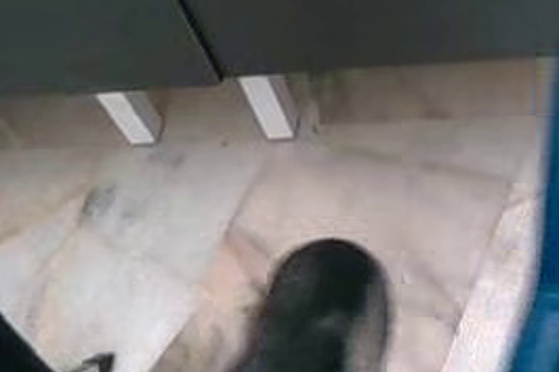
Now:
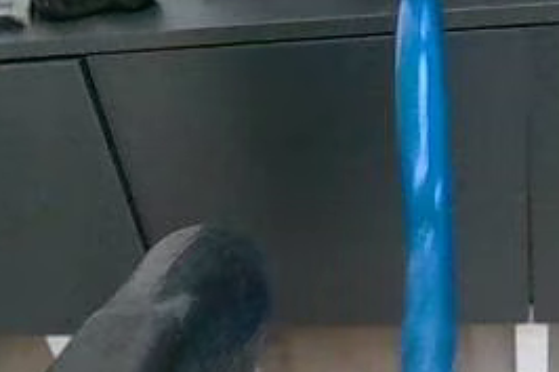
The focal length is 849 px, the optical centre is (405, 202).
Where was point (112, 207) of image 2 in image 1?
out of view
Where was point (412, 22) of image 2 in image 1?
moved
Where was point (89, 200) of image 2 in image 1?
out of view
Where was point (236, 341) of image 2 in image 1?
on the gripper
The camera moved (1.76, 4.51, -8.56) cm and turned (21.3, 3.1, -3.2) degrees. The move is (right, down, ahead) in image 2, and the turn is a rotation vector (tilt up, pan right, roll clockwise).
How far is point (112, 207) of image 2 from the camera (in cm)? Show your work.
Match in image 1: out of view, so can't triangulate
Estimated depth ≈ 84.8 cm
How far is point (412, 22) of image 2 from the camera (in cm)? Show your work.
Match in image 1: it moved, so can't triangulate
Estimated depth ≈ 13.6 cm
